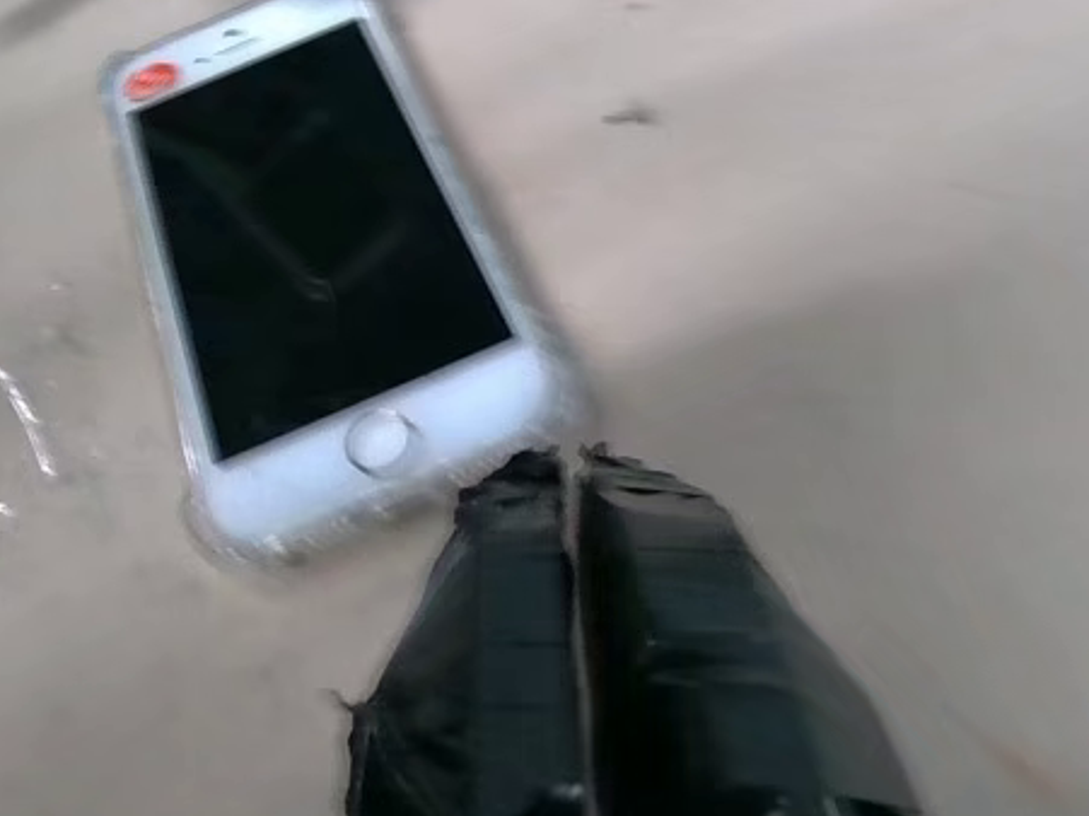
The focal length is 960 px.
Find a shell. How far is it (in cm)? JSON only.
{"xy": [206, 527], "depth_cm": 14.7}
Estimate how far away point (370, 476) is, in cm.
14.4
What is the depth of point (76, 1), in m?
0.22
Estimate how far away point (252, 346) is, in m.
0.16
